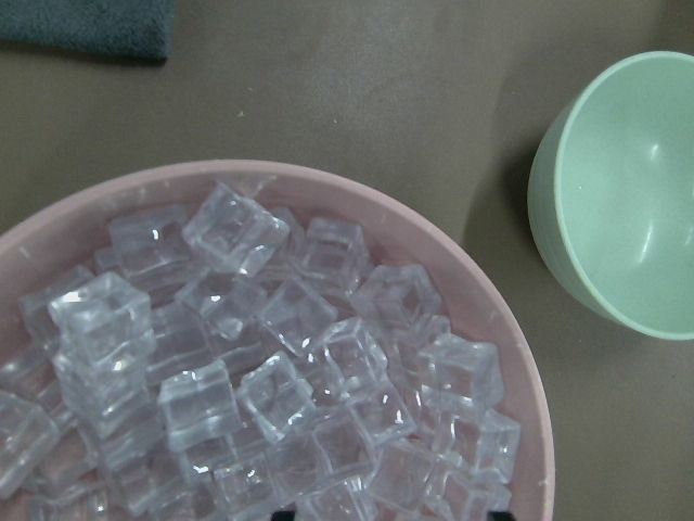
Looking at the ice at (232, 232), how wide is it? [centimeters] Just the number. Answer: 2.8
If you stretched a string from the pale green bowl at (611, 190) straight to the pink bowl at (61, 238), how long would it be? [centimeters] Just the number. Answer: 27.3
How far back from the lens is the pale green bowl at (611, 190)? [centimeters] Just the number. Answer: 28.4
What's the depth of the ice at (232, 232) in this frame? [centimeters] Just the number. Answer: 16.5
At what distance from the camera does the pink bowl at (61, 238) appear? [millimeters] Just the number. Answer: 149
